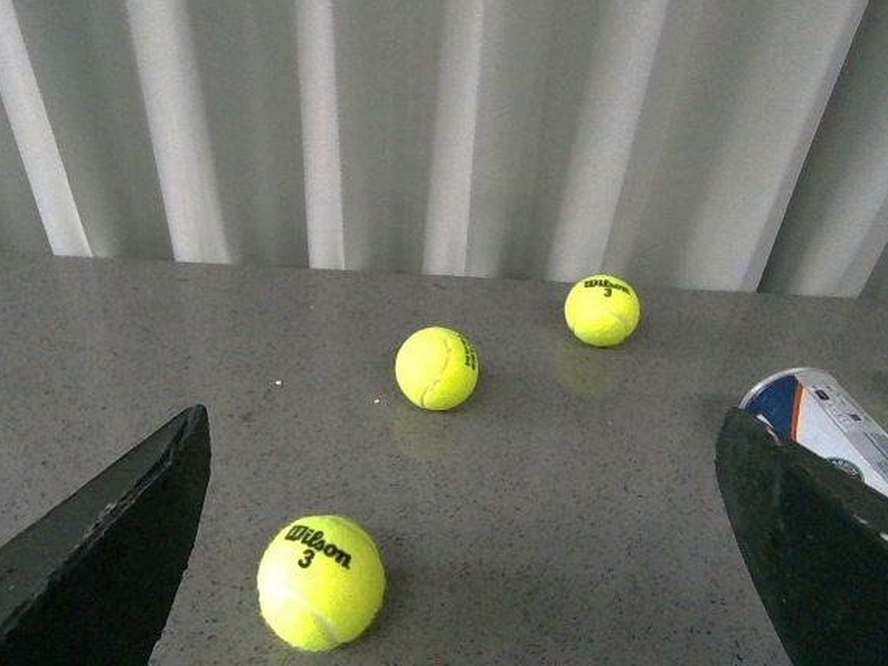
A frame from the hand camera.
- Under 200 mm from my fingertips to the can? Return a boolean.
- false
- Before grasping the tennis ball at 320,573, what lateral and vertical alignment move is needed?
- left 50 mm and down 205 mm
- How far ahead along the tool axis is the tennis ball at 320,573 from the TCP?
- approximately 124 mm
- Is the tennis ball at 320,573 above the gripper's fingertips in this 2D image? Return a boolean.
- false
